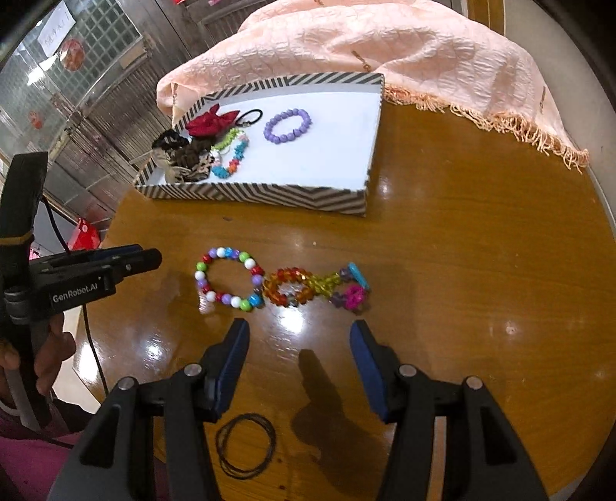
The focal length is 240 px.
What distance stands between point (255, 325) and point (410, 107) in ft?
1.08

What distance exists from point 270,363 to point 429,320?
123 mm

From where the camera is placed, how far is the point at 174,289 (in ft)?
0.73

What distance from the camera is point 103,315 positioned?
0.819ft

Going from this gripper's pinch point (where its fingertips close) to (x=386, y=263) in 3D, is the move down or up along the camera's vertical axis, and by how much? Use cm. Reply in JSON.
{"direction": "up", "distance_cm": 3.7}

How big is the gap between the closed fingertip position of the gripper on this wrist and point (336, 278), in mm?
61

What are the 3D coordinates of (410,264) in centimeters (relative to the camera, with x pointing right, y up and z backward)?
(8.8, -0.1, -16.9)

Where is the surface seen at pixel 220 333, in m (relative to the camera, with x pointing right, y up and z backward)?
(-0.067, -0.061, -0.189)

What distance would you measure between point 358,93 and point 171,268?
0.34m

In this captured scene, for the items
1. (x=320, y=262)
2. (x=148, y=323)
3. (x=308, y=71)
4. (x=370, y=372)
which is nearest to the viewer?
(x=370, y=372)

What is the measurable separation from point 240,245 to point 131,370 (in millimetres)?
196

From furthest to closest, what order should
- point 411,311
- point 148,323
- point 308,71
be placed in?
point 308,71, point 148,323, point 411,311

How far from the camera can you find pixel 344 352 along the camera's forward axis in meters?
0.16

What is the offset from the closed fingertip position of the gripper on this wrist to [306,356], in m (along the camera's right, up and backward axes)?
(0.005, -0.032, -0.034)

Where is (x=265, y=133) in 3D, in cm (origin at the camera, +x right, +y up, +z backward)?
(-4.2, 16.8, -27.1)

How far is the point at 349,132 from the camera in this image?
24.0 centimetres

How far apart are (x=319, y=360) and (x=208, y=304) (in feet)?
0.37

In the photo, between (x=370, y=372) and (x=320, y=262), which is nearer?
(x=370, y=372)

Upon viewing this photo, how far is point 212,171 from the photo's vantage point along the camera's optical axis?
0.890ft

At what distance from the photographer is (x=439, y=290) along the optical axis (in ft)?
0.51

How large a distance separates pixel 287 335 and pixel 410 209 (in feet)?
0.49

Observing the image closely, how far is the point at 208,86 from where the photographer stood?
347mm

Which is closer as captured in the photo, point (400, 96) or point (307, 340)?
point (307, 340)

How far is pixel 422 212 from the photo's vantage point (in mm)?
183

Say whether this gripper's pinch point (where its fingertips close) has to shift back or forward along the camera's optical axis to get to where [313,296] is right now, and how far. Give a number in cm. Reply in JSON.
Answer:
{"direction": "forward", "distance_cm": 5.2}

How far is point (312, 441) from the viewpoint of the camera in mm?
135
